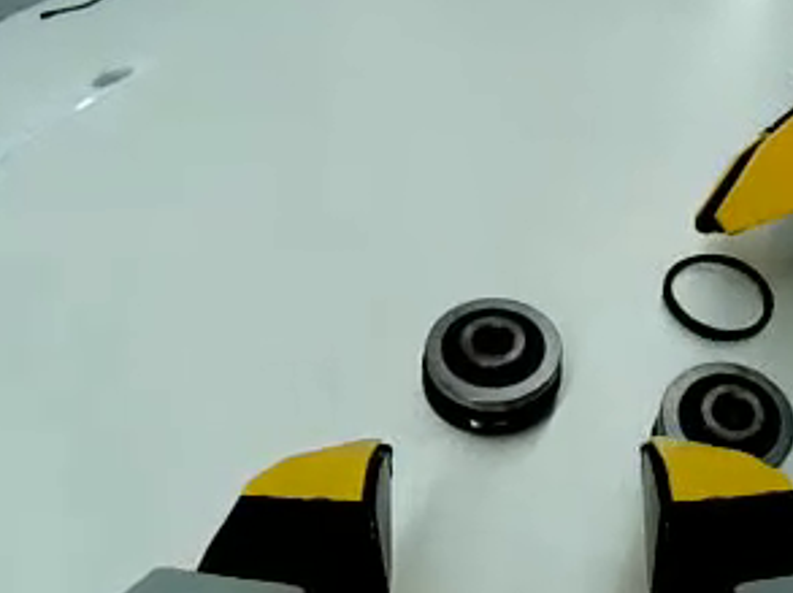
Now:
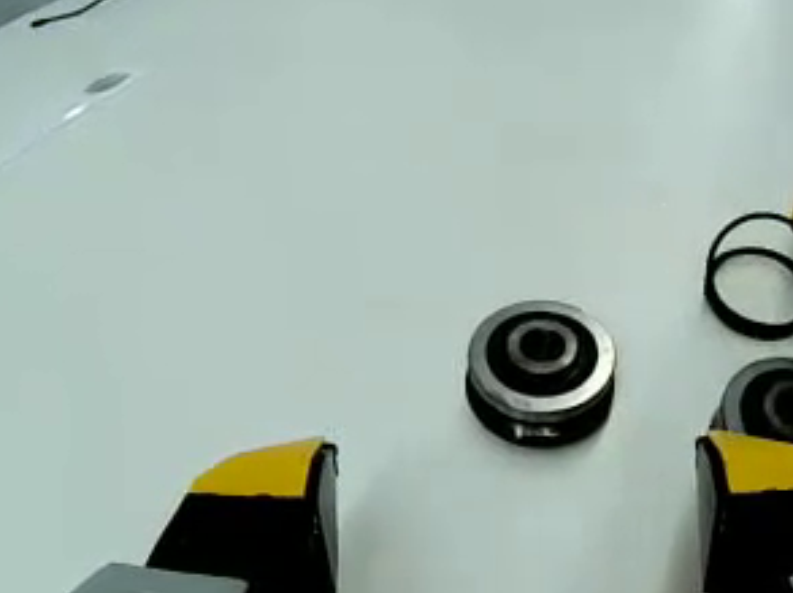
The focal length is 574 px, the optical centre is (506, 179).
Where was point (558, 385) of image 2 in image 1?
[506, 378]
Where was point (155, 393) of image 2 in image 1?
[144, 373]
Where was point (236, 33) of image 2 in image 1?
[238, 31]
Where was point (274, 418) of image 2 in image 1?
[250, 398]
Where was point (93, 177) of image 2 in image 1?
[95, 169]
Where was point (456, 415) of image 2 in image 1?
[412, 403]
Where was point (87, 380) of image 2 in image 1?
[83, 359]
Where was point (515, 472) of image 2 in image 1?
[465, 460]
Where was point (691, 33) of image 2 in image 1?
[680, 39]
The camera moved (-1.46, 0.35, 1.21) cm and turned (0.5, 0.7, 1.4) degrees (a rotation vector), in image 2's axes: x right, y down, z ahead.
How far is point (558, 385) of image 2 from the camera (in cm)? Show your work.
Match in image 1: (506, 378)
Lens distortion: too large to triangulate
Depth by eye ≈ 14.8 cm
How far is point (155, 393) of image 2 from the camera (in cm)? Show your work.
Match in image 1: (144, 373)
Lens distortion: too large to triangulate
Depth by eye ≈ 15.7 cm
